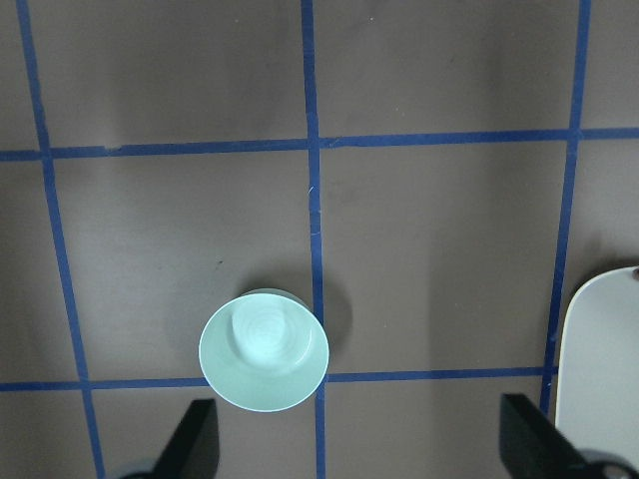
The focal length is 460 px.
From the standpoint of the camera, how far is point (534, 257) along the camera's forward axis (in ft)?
1.47

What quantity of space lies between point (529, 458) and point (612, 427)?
465 mm

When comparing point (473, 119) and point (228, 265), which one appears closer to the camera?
point (473, 119)

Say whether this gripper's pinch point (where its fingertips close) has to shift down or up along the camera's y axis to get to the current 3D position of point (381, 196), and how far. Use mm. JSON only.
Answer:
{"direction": "up", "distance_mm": 98}

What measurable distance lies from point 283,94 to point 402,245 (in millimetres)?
178

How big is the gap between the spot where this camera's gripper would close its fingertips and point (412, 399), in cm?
35.5

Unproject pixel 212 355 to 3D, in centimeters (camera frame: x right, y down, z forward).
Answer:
(-10.4, 11.0, 44.0)

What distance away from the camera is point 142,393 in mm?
484

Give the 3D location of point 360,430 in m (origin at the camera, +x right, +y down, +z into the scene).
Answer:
(0.042, 0.204, 0.496)

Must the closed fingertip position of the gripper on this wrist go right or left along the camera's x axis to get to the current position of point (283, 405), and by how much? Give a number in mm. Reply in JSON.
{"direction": "left", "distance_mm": 48}

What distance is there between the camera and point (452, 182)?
1.410 feet

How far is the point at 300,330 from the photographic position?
0.46 m

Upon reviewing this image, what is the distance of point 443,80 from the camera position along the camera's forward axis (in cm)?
40.7

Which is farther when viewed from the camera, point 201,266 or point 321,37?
point 201,266

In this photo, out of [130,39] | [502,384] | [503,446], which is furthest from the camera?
[502,384]

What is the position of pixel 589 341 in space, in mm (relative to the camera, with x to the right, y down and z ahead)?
(268, 102, 463)

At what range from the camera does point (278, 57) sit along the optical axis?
401 millimetres

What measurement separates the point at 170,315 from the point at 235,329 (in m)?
0.07

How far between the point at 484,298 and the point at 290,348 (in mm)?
200

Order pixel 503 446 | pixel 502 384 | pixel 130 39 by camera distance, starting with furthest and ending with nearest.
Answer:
pixel 502 384, pixel 130 39, pixel 503 446

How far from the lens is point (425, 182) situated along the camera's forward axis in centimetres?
42.9

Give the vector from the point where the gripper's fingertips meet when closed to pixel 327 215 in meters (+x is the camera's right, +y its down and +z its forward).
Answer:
(-0.006, -0.081, 0.277)

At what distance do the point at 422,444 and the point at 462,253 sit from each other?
21.6cm

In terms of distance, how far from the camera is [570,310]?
445mm

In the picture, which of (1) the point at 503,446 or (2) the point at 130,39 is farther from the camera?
(2) the point at 130,39

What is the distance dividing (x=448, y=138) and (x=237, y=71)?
0.645 ft

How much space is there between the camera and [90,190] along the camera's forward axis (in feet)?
1.41
